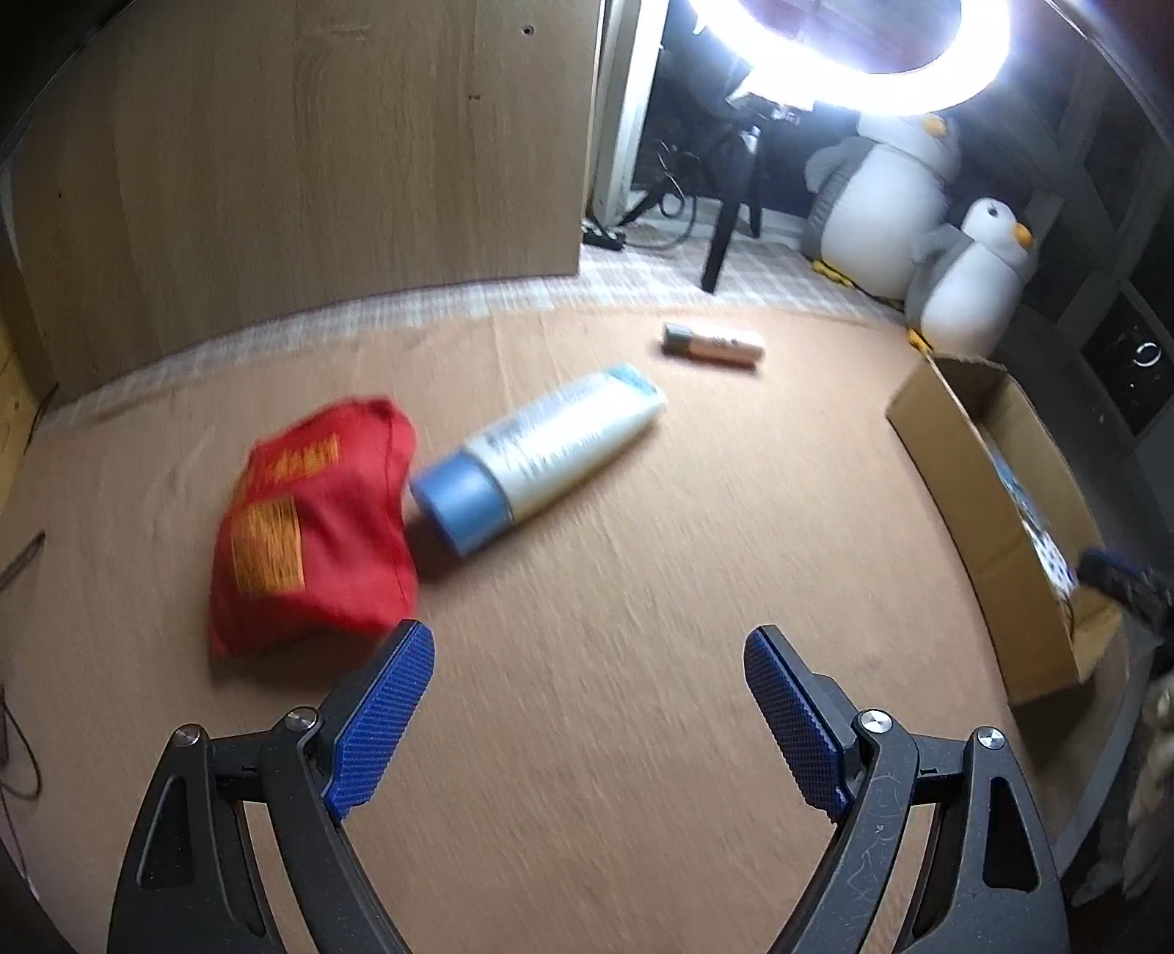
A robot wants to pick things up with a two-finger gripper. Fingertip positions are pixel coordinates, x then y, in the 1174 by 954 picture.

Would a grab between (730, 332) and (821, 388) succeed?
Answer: No

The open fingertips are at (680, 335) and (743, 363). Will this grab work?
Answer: No

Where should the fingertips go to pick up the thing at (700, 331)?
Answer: [[664, 321], [757, 382]]

